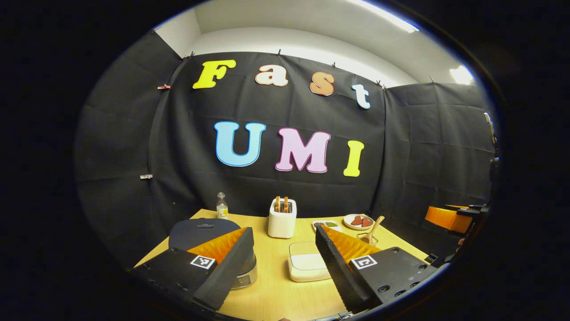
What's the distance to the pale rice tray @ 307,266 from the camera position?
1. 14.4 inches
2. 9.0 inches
1.

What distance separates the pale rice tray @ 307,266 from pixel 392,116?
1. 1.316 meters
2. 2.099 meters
1.

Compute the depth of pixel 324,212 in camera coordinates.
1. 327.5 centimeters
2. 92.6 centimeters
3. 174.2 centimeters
2.

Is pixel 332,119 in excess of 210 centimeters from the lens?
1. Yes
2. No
2.

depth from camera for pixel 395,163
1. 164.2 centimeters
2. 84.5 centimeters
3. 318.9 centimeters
2.

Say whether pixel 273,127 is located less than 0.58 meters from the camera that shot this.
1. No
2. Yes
1.

